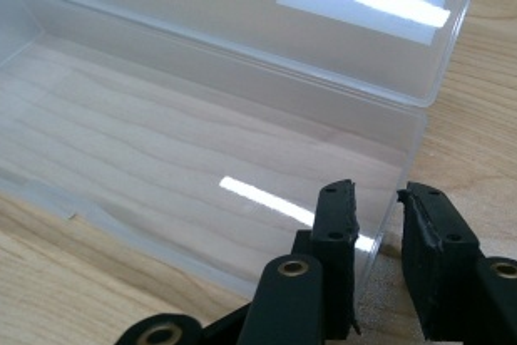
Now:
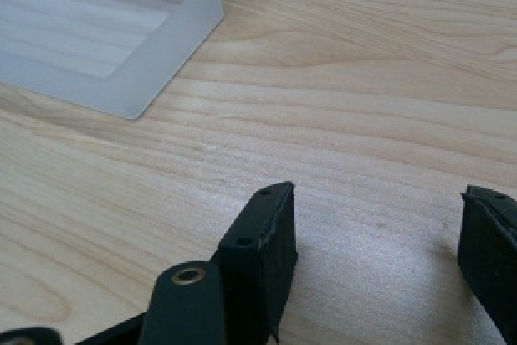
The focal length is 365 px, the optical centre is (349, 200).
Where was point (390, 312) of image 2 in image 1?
out of view
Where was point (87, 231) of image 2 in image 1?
out of view
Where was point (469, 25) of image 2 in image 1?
out of view
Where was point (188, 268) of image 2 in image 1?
on the gripper
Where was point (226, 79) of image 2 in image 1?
hidden
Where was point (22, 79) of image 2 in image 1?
[188, 254]
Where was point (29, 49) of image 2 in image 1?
[186, 203]
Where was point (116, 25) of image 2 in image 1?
[282, 165]
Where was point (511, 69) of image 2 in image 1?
out of view
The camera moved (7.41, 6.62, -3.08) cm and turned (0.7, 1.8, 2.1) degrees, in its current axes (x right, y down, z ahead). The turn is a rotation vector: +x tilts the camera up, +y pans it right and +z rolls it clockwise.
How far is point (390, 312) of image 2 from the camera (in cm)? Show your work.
Same point in image 1: out of view, so can't triangulate
Depth by eye ≈ 10.1 cm
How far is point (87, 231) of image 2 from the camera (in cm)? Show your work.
Same point in image 1: out of view, so can't triangulate
Depth by eye ≈ 10.9 cm
